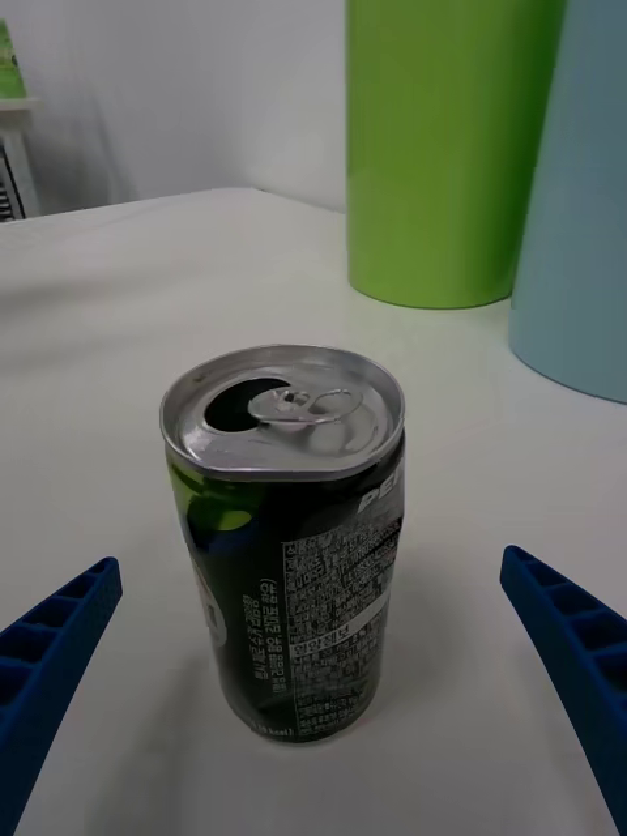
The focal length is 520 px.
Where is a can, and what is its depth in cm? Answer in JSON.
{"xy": [295, 613], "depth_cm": 11.0}
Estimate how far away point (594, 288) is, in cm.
27.1
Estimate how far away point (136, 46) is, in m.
0.977
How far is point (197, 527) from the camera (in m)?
0.101
